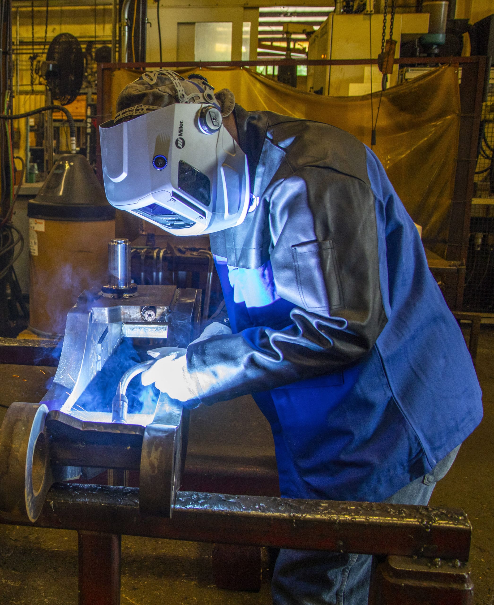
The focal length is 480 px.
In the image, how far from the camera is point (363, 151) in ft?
3.32

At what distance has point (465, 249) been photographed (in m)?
4.41

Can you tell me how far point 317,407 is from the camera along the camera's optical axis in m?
1.07

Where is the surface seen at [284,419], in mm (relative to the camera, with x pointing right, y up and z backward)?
(87, -273, -1124)

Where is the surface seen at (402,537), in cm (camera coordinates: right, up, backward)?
(25, -38, -78)

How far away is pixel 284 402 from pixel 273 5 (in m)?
7.09

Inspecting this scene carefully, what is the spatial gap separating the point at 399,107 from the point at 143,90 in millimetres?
3920

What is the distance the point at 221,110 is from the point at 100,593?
3.35 ft

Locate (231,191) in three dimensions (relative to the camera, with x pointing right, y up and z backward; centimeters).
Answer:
(-3, 24, -105)

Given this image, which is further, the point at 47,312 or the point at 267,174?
the point at 47,312

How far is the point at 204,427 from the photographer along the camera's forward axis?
6.98 feet

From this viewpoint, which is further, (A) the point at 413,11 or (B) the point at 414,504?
(A) the point at 413,11

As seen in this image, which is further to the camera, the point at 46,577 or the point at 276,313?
the point at 46,577

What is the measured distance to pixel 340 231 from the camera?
0.89 metres

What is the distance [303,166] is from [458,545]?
27.8 inches

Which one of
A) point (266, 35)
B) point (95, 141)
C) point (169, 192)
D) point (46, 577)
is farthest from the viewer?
point (266, 35)

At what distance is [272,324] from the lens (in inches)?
45.3

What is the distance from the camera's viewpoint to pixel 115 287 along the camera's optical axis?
4.67 feet

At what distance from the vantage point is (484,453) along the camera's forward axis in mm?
2592

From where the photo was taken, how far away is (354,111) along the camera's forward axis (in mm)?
4359

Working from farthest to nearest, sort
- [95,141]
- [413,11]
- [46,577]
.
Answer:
[95,141], [413,11], [46,577]

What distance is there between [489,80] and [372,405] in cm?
459

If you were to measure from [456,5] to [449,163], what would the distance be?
270cm
